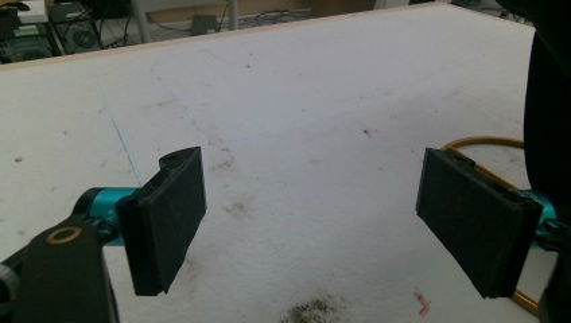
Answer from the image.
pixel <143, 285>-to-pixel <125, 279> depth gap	5.4 centimetres
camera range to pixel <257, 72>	32.2 centimetres
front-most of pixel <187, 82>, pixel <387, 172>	pixel <387, 172>
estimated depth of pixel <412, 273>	14.8 centimetres
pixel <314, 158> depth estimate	21.4 centimetres
